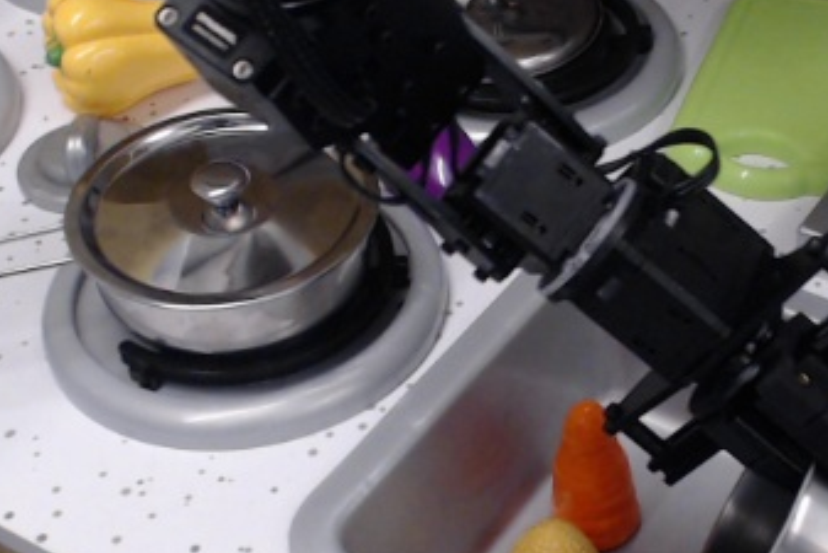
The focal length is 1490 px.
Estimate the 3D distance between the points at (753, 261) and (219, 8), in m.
0.168
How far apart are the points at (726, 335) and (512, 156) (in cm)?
7.4
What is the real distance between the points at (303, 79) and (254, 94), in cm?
1.1
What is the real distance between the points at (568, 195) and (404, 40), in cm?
6.4
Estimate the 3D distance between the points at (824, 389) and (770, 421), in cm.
2.9
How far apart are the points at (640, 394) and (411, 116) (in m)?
0.109
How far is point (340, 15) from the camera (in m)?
0.317
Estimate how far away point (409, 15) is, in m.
0.348
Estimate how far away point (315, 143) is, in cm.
34.6
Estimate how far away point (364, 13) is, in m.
0.332
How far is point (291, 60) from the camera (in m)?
0.324
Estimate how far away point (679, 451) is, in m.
0.444
